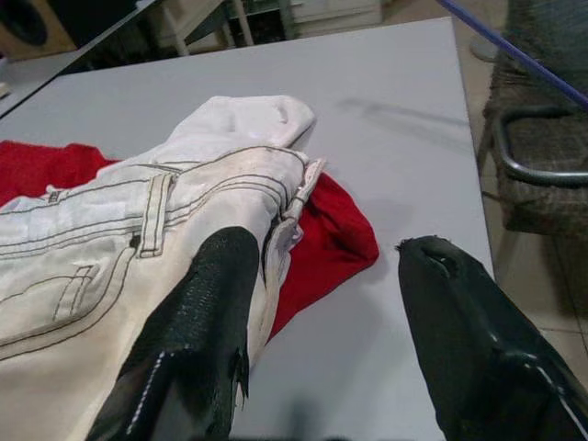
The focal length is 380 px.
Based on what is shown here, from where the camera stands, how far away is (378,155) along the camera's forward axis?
0.335 m

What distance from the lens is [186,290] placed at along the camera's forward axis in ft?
0.224

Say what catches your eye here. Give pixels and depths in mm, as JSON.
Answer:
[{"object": "red shirt", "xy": [325, 243], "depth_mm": 267}, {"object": "white jeans", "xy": [109, 239], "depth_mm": 226}]

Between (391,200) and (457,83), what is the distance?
6.91 inches

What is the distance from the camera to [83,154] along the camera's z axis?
0.409 meters

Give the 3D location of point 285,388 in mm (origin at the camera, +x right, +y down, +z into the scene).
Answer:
(-7, 97, 215)

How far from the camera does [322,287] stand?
9.59 inches

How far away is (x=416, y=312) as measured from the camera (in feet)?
0.295

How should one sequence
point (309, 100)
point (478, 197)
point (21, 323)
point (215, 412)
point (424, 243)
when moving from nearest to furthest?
point (215, 412) → point (424, 243) → point (21, 323) → point (478, 197) → point (309, 100)

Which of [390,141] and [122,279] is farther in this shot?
[390,141]

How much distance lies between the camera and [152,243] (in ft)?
0.703

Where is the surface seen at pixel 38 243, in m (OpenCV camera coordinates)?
(-0.165, 0.014, 0.236)

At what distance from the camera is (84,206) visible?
24.4 centimetres

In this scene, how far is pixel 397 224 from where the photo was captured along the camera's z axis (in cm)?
27.8

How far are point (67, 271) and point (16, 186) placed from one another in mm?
261

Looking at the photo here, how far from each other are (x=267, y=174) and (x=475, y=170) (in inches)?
7.06

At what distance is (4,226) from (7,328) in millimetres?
89

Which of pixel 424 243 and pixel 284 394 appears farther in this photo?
pixel 284 394
